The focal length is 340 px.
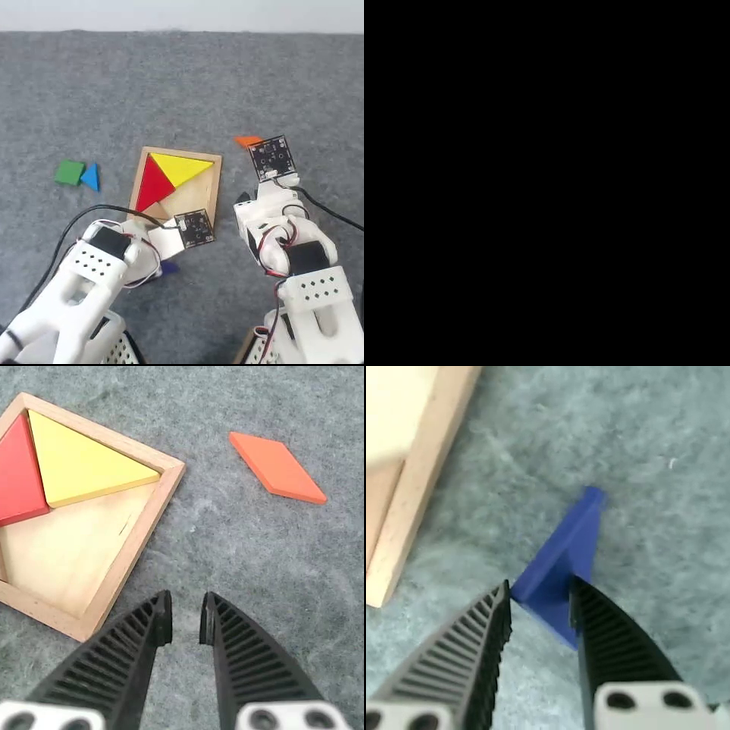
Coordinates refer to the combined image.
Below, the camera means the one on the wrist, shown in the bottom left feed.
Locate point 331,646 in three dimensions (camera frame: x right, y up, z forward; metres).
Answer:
(0.084, -0.056, 0.194)

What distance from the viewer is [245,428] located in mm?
236

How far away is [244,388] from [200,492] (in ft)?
0.293

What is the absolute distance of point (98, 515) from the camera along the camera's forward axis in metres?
0.213

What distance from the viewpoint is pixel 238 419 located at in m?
0.238

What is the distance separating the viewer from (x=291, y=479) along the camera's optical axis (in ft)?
0.716

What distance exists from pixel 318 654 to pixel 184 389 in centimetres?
19.6

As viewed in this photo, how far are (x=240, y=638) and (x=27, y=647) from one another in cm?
13.9

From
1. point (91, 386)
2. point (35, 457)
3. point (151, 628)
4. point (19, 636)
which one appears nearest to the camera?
point (151, 628)

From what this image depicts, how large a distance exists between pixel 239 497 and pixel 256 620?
0.255 ft

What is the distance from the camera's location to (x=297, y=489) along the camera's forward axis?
216 millimetres

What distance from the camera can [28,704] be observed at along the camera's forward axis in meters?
0.077

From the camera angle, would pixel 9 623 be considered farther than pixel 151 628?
Yes

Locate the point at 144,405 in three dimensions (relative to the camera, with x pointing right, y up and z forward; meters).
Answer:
(-0.026, 0.099, 0.240)

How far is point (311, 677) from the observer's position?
189 mm

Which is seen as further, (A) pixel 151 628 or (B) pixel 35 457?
(B) pixel 35 457

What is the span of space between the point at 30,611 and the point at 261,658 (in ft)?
0.475

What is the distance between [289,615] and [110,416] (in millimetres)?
175

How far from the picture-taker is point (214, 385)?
247 mm

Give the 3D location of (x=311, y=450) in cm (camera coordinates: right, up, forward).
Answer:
(8.8, 6.6, 23.2)

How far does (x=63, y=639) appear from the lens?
19.5cm

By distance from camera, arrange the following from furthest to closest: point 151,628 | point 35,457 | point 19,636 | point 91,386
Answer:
point 91,386, point 35,457, point 19,636, point 151,628

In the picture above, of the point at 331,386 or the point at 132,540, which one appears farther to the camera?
the point at 331,386
